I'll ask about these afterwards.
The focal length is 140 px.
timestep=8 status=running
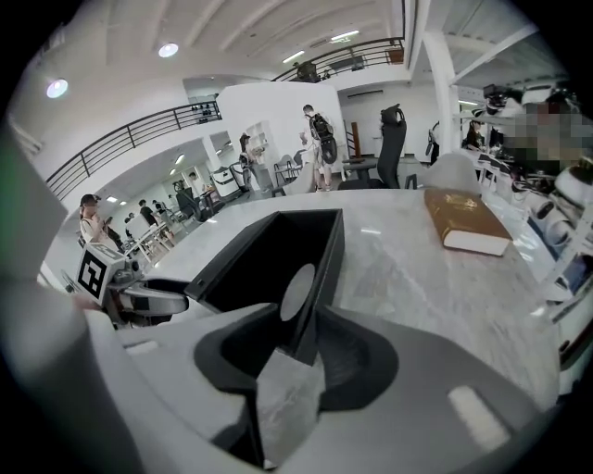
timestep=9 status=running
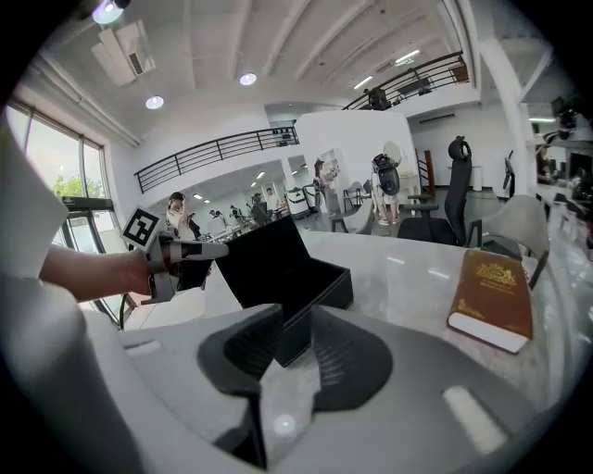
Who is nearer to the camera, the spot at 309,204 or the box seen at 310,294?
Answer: The box seen at 310,294.
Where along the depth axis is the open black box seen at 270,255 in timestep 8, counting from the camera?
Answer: 0.24 m.
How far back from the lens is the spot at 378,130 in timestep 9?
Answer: 2.53 m.
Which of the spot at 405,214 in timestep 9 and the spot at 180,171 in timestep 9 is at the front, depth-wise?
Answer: The spot at 405,214 in timestep 9.
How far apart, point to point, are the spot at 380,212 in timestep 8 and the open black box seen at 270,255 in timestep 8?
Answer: 0.32 m.
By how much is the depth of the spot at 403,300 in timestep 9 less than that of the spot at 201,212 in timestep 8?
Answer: 1.98 m.
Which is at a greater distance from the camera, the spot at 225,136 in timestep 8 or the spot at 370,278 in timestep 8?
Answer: The spot at 225,136 in timestep 8.
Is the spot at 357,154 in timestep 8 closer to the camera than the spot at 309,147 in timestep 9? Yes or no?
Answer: Yes.
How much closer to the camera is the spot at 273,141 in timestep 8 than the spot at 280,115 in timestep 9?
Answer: 1.73 m.
